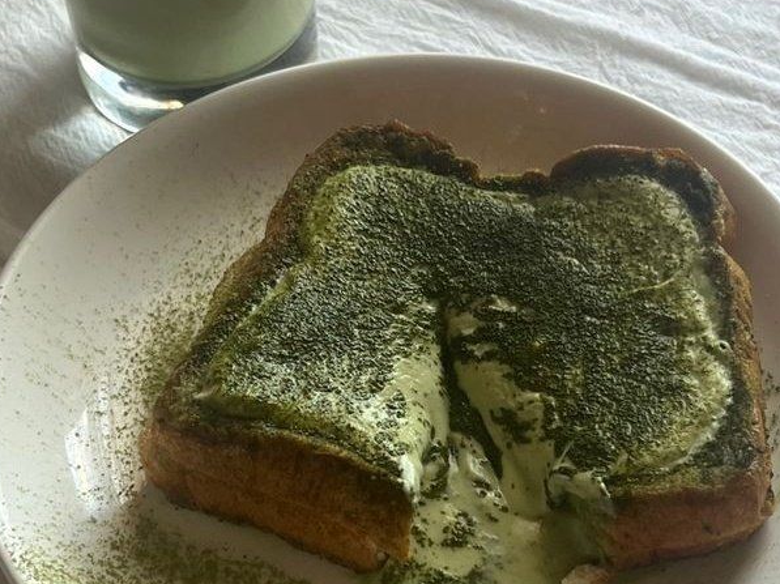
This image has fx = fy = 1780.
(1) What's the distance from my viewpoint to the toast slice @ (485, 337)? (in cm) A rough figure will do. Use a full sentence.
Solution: From the look of it, the toast slice @ (485, 337) is 39 cm from the camera.
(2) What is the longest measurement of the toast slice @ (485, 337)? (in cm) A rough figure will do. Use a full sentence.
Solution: Measured along its longest side, the toast slice @ (485, 337) is about 12 cm.
